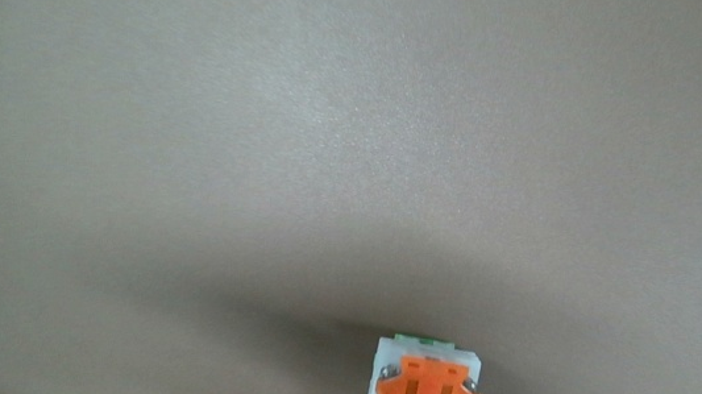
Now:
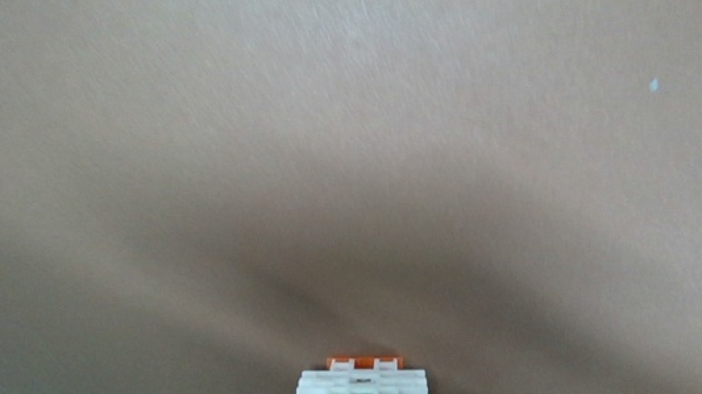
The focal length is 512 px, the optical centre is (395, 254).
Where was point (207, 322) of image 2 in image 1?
out of view
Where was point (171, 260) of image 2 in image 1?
out of view
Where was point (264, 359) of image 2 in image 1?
out of view
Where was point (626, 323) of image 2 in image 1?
out of view
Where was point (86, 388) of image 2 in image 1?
out of view
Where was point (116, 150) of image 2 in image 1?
out of view
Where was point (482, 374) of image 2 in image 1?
out of view
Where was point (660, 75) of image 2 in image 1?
out of view
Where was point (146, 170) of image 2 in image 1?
out of view
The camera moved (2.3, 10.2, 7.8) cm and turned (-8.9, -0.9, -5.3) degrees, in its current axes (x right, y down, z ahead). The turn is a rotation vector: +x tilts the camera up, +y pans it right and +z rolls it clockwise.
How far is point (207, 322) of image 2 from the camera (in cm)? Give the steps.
In image 1: out of view, so can't triangulate
Depth by eye ≈ 15.4 cm
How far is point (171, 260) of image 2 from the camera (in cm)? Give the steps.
In image 1: out of view, so can't triangulate
Depth by eye ≈ 14.9 cm
